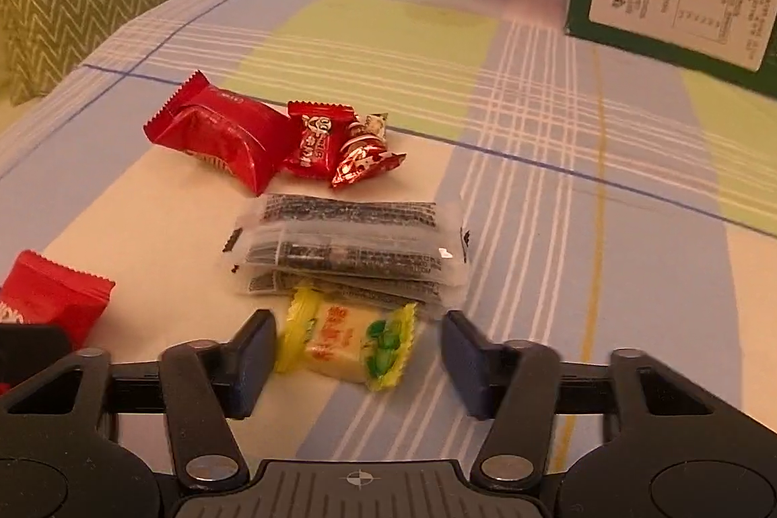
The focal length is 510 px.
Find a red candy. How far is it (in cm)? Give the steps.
Pixel: (234, 133)
Endpoints: (207, 160), (240, 95)
Size in pixels = sqrt((240 - 207)^2 + (160 - 95)^2) = 73 px
True size ≈ 3.4 cm
Distance = focal length * true size / size in pixels = 510 * 3.4 / 73 = 23.8 cm
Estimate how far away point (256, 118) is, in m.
0.224
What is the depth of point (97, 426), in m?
0.063
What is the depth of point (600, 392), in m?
0.082
